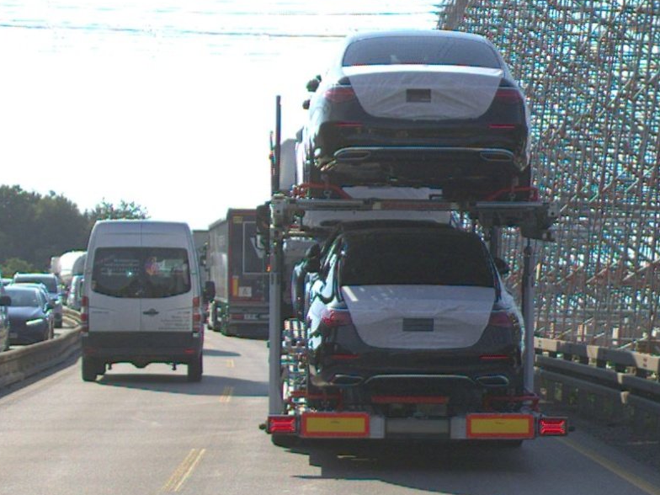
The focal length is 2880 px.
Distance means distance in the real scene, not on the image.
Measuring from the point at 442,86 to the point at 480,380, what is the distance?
241cm

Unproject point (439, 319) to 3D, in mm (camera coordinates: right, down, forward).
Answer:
(901, 583, 23623)

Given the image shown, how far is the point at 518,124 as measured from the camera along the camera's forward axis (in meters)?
23.2

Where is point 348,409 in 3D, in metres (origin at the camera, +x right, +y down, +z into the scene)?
(0.15, 1.38, 24.77)

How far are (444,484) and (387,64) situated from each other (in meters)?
3.67

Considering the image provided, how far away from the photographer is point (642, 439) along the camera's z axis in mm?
29569

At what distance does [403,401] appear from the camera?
25338 millimetres

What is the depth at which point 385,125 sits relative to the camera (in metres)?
23.5

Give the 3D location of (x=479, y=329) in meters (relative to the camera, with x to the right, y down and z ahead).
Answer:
(1.22, 0.66, 23.61)

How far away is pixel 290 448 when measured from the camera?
2735 cm

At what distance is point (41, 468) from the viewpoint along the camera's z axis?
24.0m

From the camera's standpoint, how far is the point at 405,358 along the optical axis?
25.4 metres

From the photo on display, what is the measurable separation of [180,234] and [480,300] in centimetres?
2276

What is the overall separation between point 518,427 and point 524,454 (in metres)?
3.36

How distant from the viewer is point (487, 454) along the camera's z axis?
26984 millimetres

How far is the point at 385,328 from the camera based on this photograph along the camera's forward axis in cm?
2362

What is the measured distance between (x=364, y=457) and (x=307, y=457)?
511mm
